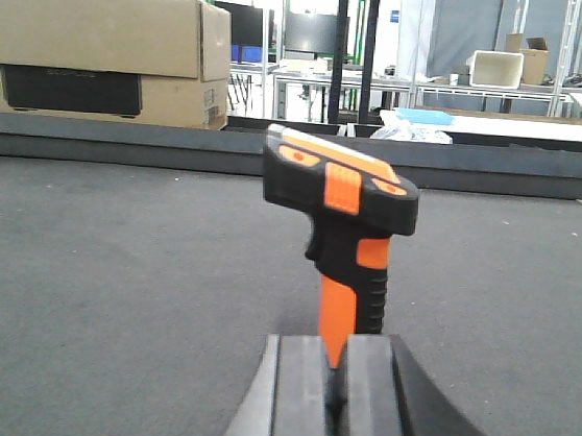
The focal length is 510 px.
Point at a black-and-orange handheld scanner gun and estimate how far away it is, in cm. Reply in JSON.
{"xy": [358, 202], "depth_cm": 29.1}
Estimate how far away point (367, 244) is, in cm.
31.4
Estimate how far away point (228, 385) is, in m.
0.377
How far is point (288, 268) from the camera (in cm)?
57.6
